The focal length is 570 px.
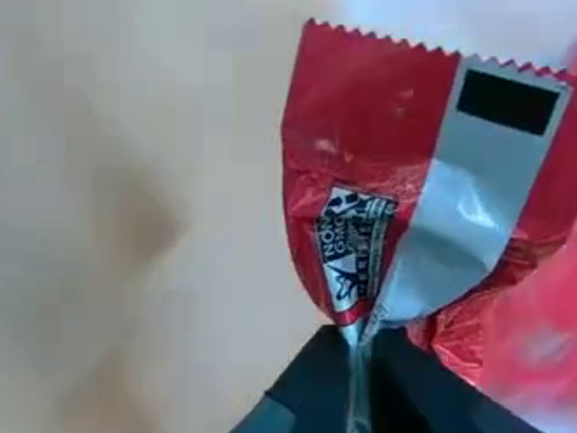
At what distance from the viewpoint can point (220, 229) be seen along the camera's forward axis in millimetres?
238

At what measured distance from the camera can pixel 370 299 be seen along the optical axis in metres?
0.102

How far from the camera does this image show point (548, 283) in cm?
20.6

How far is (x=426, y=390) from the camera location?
0.074 m

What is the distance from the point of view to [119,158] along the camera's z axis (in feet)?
0.827

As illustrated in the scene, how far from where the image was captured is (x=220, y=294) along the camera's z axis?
231 mm

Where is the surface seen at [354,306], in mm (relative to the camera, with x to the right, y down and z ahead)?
(12, 17, 102)

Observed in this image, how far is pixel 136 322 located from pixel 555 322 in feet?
0.541

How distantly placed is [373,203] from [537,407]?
14.8cm

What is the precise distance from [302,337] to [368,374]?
5.32 inches

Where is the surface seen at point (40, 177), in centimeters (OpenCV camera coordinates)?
(-10.8, -1.7, 25.4)

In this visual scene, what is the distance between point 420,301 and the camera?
0.103 meters

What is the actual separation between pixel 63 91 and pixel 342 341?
21.5 cm

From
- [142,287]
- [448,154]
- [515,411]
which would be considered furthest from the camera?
[142,287]

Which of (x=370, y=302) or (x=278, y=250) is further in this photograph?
(x=278, y=250)

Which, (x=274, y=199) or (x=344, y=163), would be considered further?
(x=274, y=199)

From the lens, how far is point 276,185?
0.241m

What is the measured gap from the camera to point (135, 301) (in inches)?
9.22

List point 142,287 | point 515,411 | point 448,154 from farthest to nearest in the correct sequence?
point 142,287, point 515,411, point 448,154

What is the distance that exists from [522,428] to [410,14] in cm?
22.4

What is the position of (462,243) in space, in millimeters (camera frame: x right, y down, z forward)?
(33, 5, 104)

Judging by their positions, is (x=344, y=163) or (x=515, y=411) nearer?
(x=344, y=163)

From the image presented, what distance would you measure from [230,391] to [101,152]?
11.8cm
